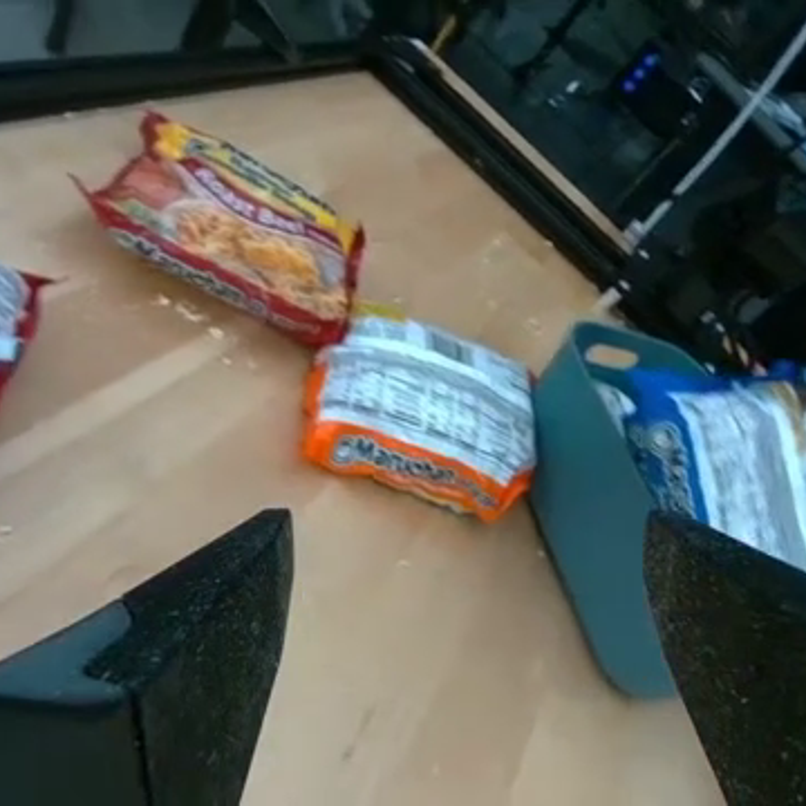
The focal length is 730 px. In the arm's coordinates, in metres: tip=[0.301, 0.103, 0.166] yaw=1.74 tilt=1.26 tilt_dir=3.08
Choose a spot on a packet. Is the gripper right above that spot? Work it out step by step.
Packet: pixel (236, 231)
Where the gripper would land: below the picture
Gap right in the picture ≈ -0.025 m
Gap up in the picture ≈ 0.258 m
Picture right, in the arm's axes = (cos(yaw), sin(yaw)) = (cos(1.74), sin(1.74)) = (-0.168, 0.986)
Picture up, in the arm's axes = (-sin(yaw), cos(yaw)) = (-0.986, -0.168)
Move = gap right × picture right + gap up × picture up = -0.025 × (-0.168, 0.986) + 0.258 × (-0.986, -0.168) = (-0.250, -0.068) m
Target = tip + move = (0.301, 0.103) + (-0.250, -0.068) = (0.051, 0.035) m
Length of the move = √((-0.250)² + (-0.068)²) = 0.259 m
Lined up (within 0.02 m)? 0.259 ≥ 0.02, so no
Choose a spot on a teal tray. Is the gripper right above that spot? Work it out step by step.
Teal tray: pixel (594, 504)
Where the gripper would land: below the picture
Gap right in the picture ≈ 0.188 m
Gap up in the picture ≈ 0.177 m
Picture right, in the arm's axes = (cos(yaw), sin(yaw)) = (cos(1.74), sin(1.74)) = (-0.168, 0.986)
Picture up, in the arm's axes = (-sin(yaw), cos(yaw)) = (-0.986, -0.168)
Move = gap right × picture right + gap up × picture up = 0.188 × (-0.168, 0.986) + 0.177 × (-0.986, -0.168) = (-0.206, 0.156) m
Target = tip + move = (0.301, 0.103) + (-0.206, 0.156) = (0.095, 0.259) m
Length of the move = √((-0.206)² + 0.156²) = 0.258 m
Lined up (within 0.02 m)? 0.258 ≥ 0.02, so no
